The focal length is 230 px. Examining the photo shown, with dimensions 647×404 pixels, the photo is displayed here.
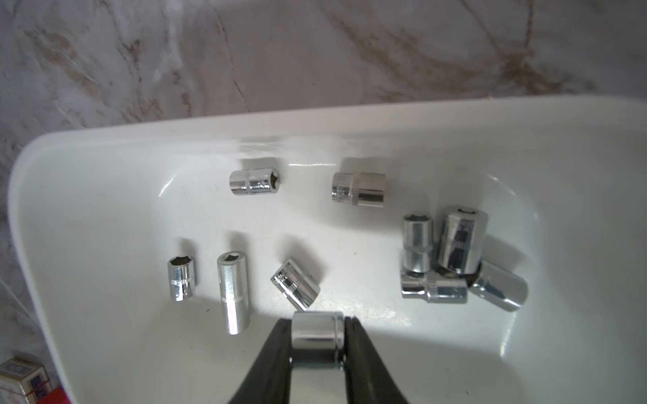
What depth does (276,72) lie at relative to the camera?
0.12m

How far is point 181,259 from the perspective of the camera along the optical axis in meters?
0.16

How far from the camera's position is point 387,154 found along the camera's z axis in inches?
4.35

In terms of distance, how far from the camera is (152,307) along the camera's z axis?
0.527ft

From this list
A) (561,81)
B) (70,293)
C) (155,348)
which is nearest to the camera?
(561,81)

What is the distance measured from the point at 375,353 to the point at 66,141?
0.417 feet

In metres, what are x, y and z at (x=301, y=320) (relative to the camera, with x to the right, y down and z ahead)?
(-0.006, 0.040, 0.082)

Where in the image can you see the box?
(210, 119)

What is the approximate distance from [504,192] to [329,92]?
95mm

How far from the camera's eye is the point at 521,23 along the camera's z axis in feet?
0.31

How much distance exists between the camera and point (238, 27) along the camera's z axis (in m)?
0.12

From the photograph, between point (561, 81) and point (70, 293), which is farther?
point (70, 293)

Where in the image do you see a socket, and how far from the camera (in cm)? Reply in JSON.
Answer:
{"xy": [317, 344], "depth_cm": 7.9}

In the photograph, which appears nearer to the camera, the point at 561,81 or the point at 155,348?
the point at 561,81

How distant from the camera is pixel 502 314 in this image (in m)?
0.12

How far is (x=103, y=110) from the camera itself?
160 mm

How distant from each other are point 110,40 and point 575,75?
25.0 cm

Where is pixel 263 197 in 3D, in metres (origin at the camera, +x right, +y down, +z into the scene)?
(-0.033, -0.002, 0.138)

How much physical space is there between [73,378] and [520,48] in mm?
264
